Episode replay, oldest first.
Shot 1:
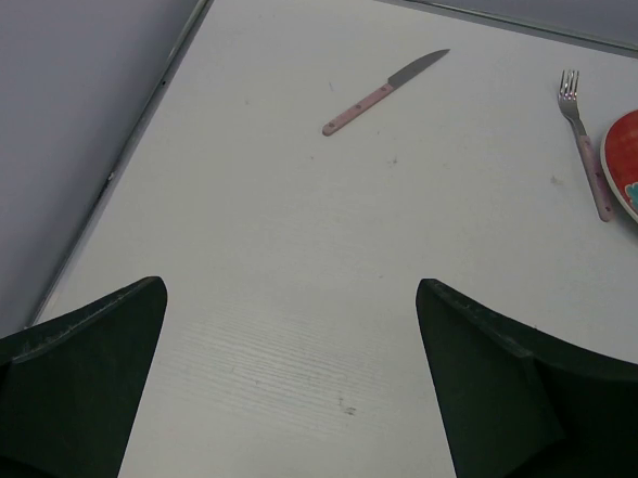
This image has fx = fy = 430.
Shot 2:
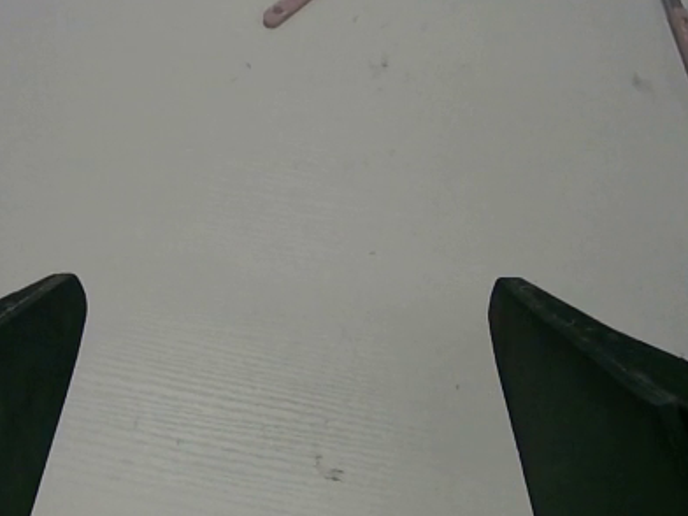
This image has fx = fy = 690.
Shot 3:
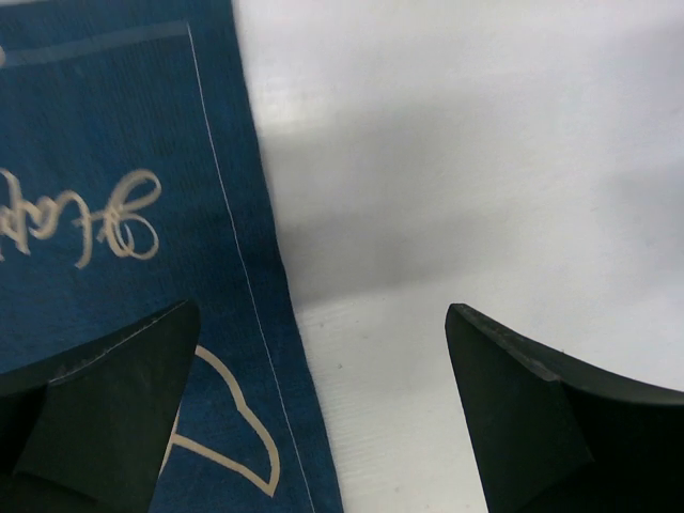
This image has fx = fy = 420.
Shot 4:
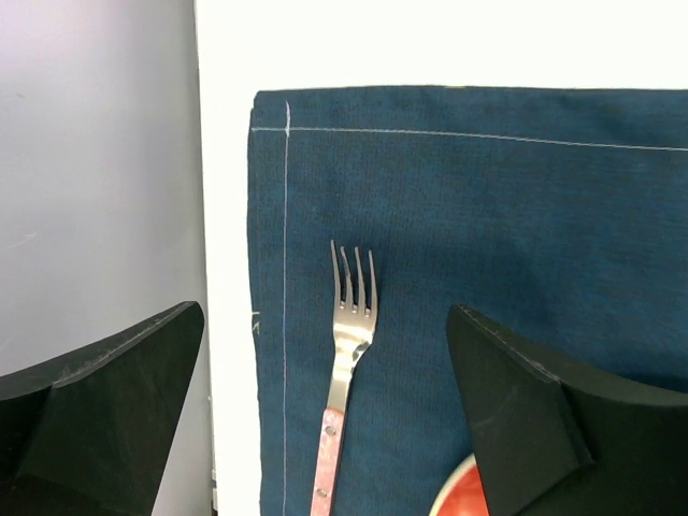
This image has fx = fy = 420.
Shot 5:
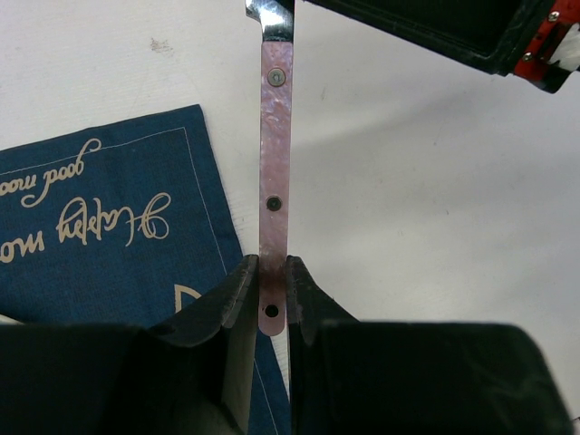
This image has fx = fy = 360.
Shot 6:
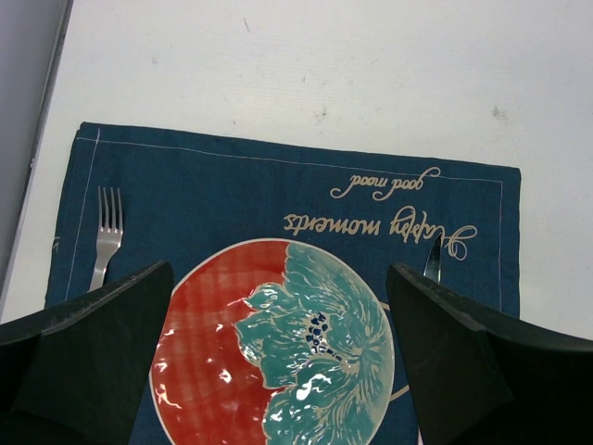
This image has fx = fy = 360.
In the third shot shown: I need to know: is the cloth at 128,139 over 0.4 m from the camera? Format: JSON {"estimate": false}
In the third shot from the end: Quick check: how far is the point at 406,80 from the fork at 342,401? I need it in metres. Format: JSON {"estimate_m": 0.164}
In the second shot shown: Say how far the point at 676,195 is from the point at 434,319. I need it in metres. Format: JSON {"estimate_m": 0.196}
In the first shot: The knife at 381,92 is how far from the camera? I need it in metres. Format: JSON {"estimate_m": 0.531}
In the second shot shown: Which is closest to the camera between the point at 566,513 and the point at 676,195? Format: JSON {"estimate": "point at 566,513"}
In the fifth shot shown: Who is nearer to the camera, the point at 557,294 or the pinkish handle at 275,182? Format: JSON {"estimate": "pinkish handle at 275,182"}
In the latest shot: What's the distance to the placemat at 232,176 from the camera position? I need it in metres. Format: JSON {"estimate_m": 0.366}
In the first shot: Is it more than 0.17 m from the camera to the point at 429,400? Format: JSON {"estimate": true}
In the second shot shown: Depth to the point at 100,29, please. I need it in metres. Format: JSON {"estimate_m": 0.454}
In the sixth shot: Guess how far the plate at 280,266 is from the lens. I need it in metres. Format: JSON {"estimate_m": 0.338}
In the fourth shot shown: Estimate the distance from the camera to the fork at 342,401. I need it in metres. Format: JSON {"estimate_m": 0.229}
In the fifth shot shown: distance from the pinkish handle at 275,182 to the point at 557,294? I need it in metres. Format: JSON {"estimate_m": 0.352}
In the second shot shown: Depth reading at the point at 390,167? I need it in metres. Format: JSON {"estimate_m": 0.443}
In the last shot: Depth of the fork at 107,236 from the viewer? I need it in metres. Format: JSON {"estimate_m": 0.351}
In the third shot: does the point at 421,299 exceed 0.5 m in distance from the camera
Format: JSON {"estimate": false}
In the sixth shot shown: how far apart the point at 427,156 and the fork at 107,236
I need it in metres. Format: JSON {"estimate_m": 0.335}
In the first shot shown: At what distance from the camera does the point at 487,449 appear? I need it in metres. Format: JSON {"estimate_m": 0.094}
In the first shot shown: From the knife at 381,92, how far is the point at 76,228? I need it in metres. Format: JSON {"estimate_m": 0.389}
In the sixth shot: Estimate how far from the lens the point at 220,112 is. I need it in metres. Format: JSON {"estimate_m": 0.379}
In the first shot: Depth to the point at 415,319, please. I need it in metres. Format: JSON {"estimate_m": 0.405}
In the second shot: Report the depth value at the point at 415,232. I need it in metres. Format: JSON {"estimate_m": 0.428}
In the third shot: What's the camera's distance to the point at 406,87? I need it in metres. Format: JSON {"estimate_m": 0.186}
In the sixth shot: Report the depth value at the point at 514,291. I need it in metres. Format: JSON {"estimate_m": 0.357}
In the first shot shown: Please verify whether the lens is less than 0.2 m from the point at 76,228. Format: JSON {"estimate": false}
